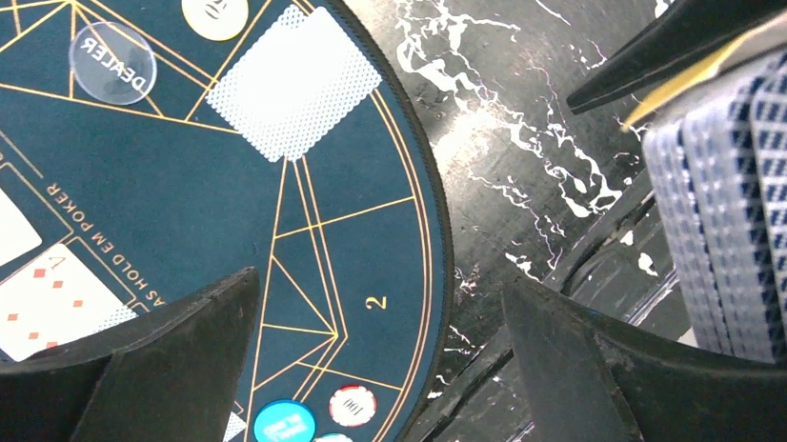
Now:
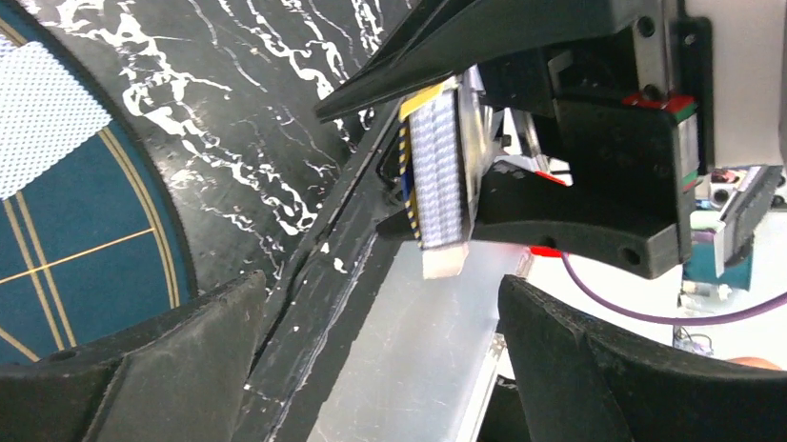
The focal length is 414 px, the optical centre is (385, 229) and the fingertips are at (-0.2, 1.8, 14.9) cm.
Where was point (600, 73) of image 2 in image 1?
out of view
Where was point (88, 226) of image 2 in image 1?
[355, 190]
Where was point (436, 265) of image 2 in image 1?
out of view
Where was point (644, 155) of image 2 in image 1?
out of view
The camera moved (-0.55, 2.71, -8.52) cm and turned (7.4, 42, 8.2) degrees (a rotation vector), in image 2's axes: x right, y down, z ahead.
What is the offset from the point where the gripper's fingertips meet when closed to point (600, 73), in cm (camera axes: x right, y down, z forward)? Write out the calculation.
In image 1: out of view, so can't triangulate
Depth ≈ 14.5 cm
Right of the camera = (x − centre x) × depth / focal length = (600 − 385) × 14.5 / 414 = 7.5 cm
Down from the camera = (y − centre y) × depth / focal length = (73 − 229) × 14.5 / 414 = -5.5 cm
Offset = (right, down, depth) − fingertips = (7.5, -5.5, 14.5) − (-0.2, 1.8, 14.9) = (7.7, -7.3, -0.4) cm
If I closed now, would that point be between the fingertips? no
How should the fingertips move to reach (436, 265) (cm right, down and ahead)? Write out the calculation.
In image 1: out of view, so can't triangulate
Depth ≈ 16.5 cm
Right of the camera = (x − centre x) × depth / focal length = (436 − 385) × 16.5 / 414 = 2.0 cm
Down from the camera = (y − centre y) × depth / focal length = (265 − 229) × 16.5 / 414 = 1.4 cm
Offset = (right, down, depth) − fingertips = (2.0, 1.4, 16.5) − (-0.2, 1.8, 14.9) = (2.2, -0.4, 1.6) cm
If I closed now, would that point be between the fingertips? maybe
